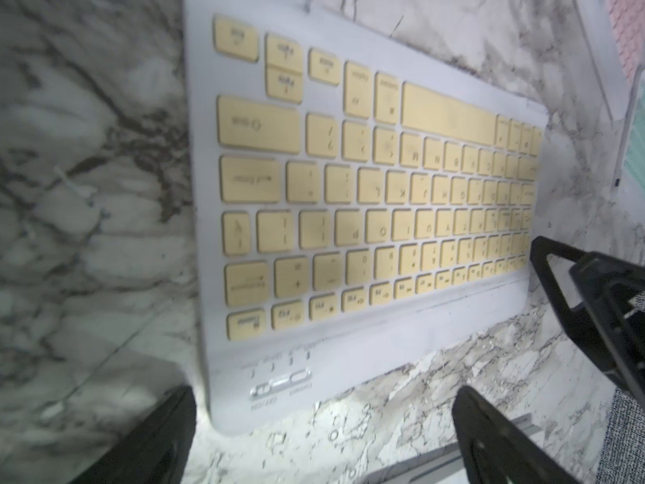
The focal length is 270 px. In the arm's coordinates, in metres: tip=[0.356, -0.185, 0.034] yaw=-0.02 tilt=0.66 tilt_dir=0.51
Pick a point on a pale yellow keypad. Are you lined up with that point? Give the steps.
Pale yellow keypad: at (320, 125)
Going straight down, the gripper lands at: (290, 367)
Offset right in the image ≈ 0.014 m
Offset up in the image ≈ 0.092 m
Image right, in the arm's axes = (cos(yaw), sin(yaw)) = (cos(-0.02), sin(-0.02)) = (1.000, -0.020)
Image up, in the arm's axes = (-sin(yaw), cos(yaw)) = (0.020, 1.000)
Move = offset right × image right + offset up × image up = 0.014 × (1.000, -0.020) + 0.092 × (0.020, 1.000) = (0.016, 0.092) m
New position = tip + move = (0.356, -0.185) + (0.016, 0.092) = (0.372, -0.093) m
Distance to move = √(0.016² + 0.092²) = 0.093 m
Lined up (within 0.02 m)? 0.093 ≥ 0.02, so no
